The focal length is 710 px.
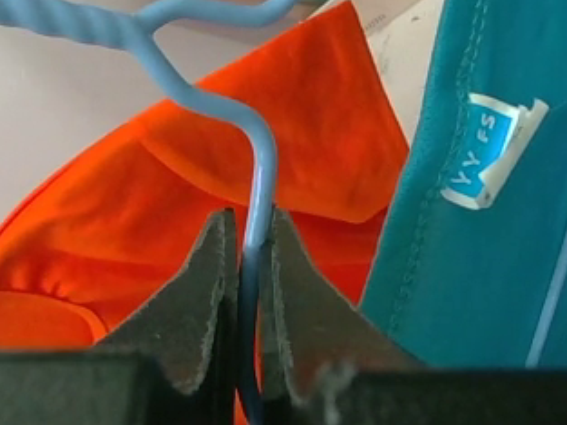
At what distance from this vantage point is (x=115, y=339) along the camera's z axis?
84 millimetres

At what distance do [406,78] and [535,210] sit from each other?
65.9cm

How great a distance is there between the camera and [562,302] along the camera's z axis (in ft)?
0.588

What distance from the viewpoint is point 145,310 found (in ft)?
0.311

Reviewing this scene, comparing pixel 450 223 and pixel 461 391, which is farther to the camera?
pixel 450 223

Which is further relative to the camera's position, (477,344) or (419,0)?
(419,0)

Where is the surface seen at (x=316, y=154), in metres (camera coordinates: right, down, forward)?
(0.019, -0.034, 0.410)

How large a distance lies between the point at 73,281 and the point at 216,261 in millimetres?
324

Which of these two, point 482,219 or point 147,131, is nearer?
point 482,219

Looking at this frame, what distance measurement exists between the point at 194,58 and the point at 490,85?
0.718 m

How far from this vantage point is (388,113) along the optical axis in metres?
0.419

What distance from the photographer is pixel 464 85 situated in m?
0.155

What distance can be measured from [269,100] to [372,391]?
0.351 meters

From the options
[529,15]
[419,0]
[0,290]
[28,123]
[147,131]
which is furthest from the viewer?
[419,0]

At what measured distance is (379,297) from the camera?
0.520 ft

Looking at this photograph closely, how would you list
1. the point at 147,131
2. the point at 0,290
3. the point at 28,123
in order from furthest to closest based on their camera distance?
the point at 28,123, the point at 0,290, the point at 147,131

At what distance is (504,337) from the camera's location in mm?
175

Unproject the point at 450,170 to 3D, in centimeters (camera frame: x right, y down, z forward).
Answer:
(3.7, -0.9, 15.7)

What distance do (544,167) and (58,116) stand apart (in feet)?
2.131

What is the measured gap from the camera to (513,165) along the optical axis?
0.523 ft

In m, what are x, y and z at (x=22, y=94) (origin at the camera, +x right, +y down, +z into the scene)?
(-0.271, -0.122, 0.720)

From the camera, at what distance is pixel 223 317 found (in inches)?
3.71

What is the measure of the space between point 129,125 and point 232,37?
54.4 centimetres
